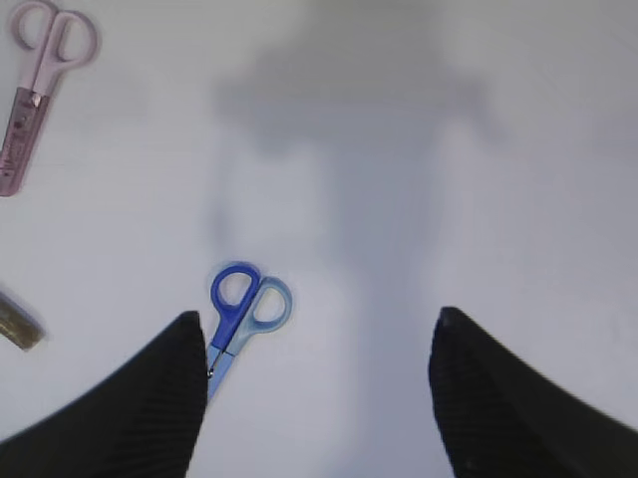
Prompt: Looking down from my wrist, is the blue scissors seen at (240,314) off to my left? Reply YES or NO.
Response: YES

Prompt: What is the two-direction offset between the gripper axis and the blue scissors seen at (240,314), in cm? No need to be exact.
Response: Move the gripper 5 centimetres left and 11 centimetres down.

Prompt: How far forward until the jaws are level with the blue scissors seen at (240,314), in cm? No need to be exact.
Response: 16 centimetres more.

